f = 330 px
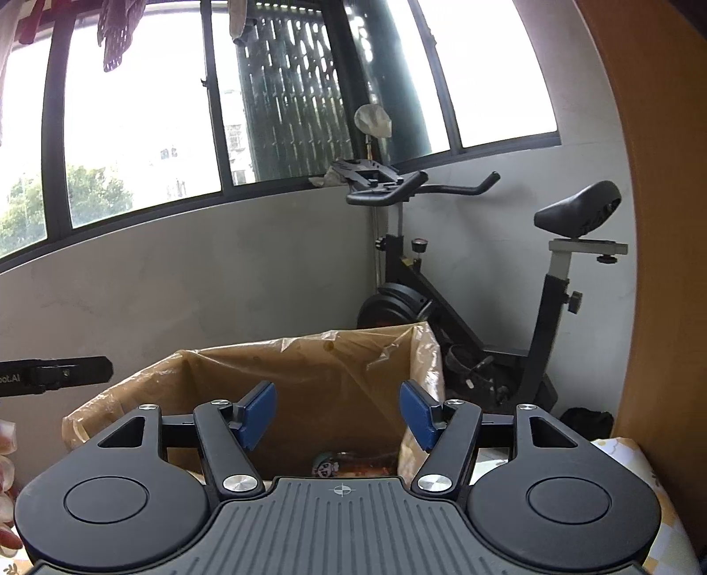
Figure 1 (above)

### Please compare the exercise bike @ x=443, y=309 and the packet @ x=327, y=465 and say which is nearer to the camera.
the packet

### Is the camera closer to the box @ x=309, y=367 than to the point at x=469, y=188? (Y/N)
Y

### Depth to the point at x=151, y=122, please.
roughly 40.7 in

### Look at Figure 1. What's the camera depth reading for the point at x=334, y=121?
roughly 62.5 in

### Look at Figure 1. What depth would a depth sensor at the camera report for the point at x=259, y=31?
roughly 49.5 in

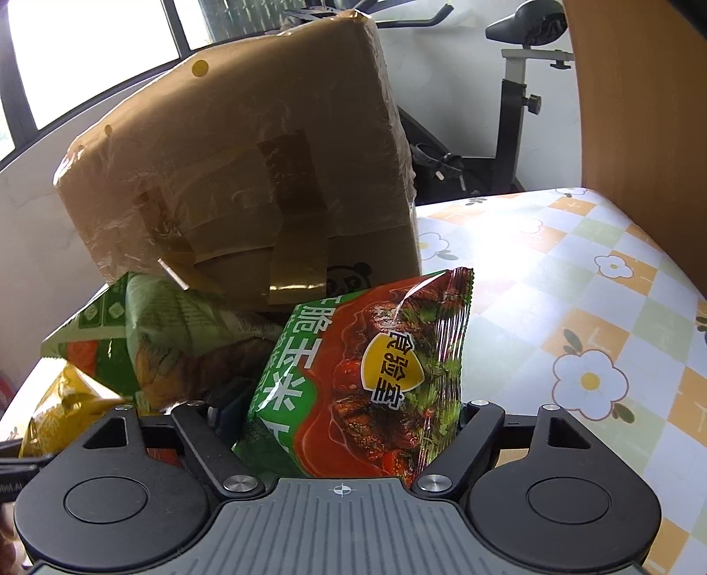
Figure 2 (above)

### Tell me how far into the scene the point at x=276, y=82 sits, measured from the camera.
roughly 5.7 in

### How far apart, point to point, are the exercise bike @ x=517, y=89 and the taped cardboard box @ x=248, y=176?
roughly 31.5 in

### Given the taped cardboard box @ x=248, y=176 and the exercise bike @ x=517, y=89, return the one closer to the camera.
the taped cardboard box

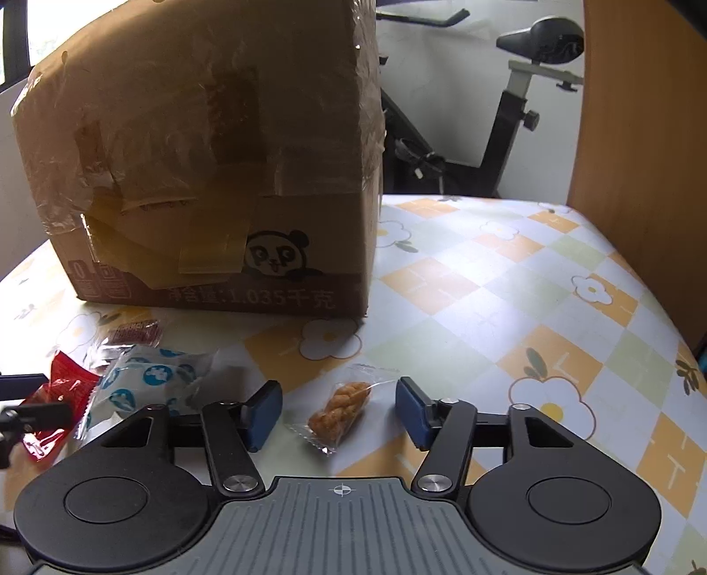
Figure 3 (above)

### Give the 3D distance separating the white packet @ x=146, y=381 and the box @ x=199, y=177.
roughly 4.5 in

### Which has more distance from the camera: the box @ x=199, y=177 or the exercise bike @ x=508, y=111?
the exercise bike

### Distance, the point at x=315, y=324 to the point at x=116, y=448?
roughly 6.5 in

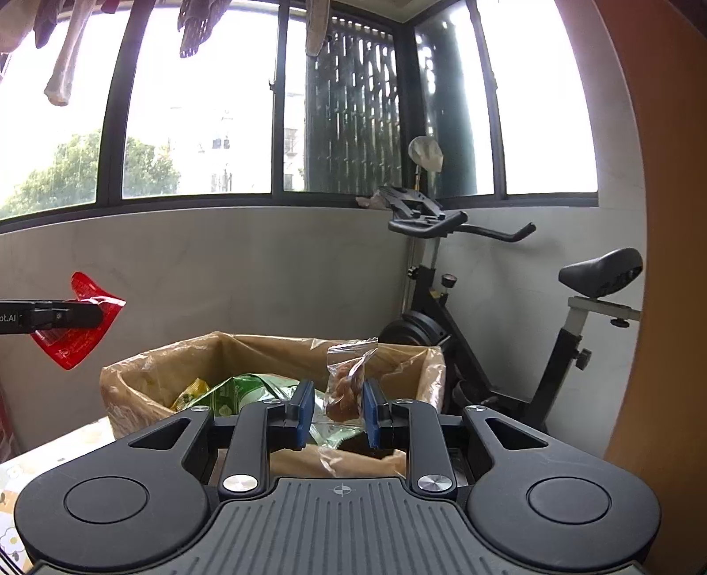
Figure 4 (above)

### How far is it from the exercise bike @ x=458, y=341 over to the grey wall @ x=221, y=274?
roughly 34.7 in

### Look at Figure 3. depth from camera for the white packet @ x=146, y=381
roughly 5.7 in

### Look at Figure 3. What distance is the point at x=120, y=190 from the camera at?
roughly 6.7 in

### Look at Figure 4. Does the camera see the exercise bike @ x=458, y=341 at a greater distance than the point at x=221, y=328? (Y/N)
N

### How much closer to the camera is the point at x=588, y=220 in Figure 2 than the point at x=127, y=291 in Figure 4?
27.9 in

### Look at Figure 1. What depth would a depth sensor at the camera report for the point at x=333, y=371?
roughly 12.2 in

